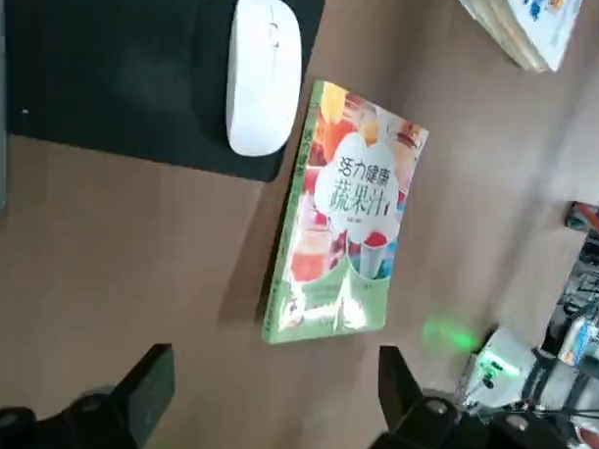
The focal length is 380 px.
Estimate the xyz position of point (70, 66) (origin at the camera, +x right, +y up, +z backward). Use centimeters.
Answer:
(-12.8, 8.9, -21.2)

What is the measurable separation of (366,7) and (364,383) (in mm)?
502

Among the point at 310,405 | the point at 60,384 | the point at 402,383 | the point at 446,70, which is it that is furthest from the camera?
the point at 310,405

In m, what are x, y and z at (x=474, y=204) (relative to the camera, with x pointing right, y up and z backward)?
(0.294, 0.034, -0.636)

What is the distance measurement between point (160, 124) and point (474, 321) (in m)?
0.804

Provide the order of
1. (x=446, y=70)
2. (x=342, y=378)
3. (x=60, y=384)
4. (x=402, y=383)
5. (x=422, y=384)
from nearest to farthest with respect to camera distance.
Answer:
(x=402, y=383) < (x=60, y=384) < (x=446, y=70) < (x=342, y=378) < (x=422, y=384)

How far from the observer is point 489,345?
2.979 ft

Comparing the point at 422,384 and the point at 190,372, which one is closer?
the point at 190,372

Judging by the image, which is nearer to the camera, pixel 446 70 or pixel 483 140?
pixel 446 70

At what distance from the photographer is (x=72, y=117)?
221mm

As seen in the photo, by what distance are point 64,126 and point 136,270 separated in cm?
10.9

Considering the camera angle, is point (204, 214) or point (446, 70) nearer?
point (204, 214)

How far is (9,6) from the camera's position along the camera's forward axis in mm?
189

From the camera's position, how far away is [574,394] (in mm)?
796

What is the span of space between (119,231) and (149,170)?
0.048 meters

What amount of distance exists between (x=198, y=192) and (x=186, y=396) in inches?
7.67

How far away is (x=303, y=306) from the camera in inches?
14.78

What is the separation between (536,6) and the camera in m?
0.452

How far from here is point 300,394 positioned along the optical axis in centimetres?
47.3

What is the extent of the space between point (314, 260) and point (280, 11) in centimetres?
21.5

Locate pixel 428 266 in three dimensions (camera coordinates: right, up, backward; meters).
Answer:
(0.203, -0.065, -0.596)

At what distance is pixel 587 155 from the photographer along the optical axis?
1.020m

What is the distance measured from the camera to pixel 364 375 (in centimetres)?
57.1
